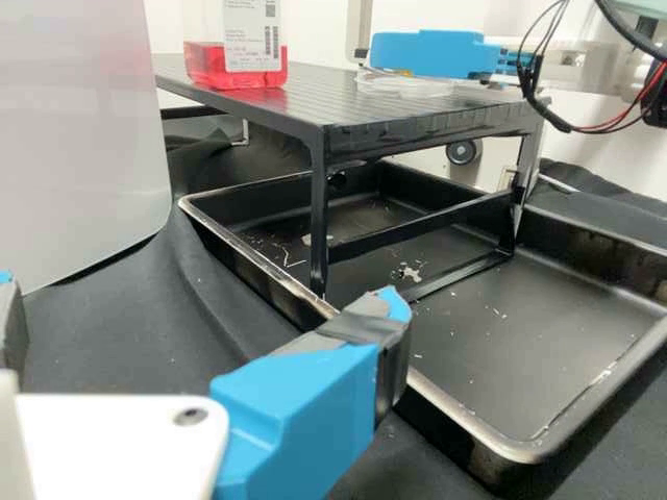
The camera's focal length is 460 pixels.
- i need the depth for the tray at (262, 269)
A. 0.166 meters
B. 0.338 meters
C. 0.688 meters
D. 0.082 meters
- B.
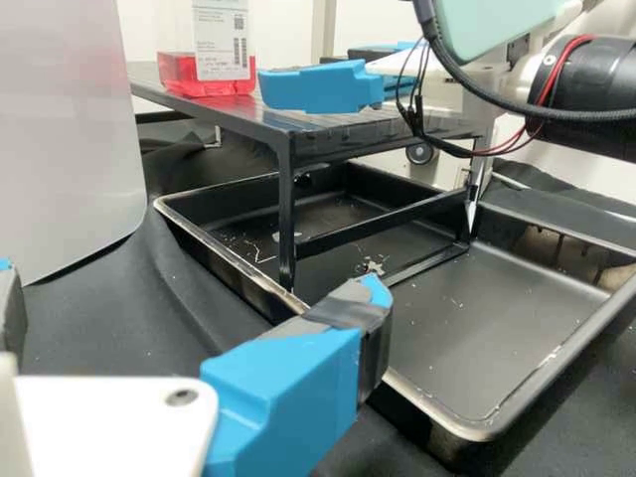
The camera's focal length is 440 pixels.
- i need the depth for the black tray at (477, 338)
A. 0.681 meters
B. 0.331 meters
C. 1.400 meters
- B.
